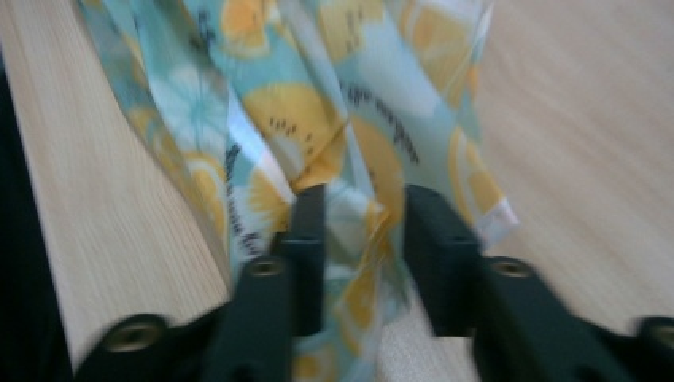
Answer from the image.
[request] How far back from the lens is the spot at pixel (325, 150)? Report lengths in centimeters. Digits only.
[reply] 12.1
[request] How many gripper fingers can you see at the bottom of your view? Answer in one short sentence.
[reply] There are two gripper fingers in view.
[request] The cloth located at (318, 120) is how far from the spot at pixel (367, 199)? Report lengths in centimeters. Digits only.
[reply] 3.5
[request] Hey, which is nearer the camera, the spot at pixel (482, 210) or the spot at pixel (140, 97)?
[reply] spot at pixel (482, 210)
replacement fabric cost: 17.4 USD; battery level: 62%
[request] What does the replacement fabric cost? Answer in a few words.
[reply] 17.4 USD
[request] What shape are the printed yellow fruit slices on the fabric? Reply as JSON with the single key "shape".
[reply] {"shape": "round"}
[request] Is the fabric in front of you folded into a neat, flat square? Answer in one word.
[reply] No
